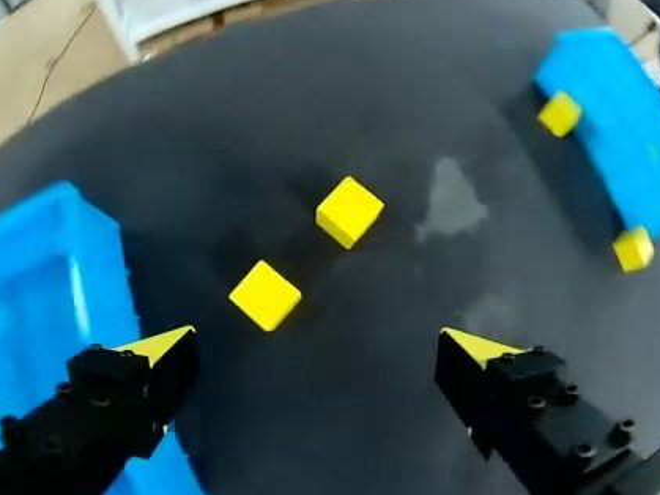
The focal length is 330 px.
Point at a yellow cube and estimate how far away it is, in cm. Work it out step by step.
Position in the image: (352, 208)
Endpoints: (329, 195), (366, 227)
Apparent size = √((366 - 329)² + (227 - 195)²) = 49 px
Real size ≈ 3.0 cm
Depth = focal length · real size / apparent size = 330 · 3.0 / 49 = 20.2 cm
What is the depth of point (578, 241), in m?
0.232
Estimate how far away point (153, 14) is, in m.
1.089
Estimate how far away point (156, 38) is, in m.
1.224
